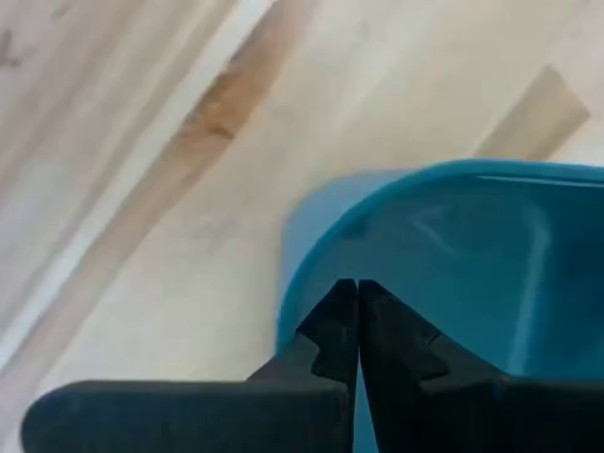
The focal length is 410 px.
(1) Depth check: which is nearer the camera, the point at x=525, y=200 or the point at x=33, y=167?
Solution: point at x=33, y=167
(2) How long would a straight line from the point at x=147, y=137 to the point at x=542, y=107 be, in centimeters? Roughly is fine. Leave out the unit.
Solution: 15
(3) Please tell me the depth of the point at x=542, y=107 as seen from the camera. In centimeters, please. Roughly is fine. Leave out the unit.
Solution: 16
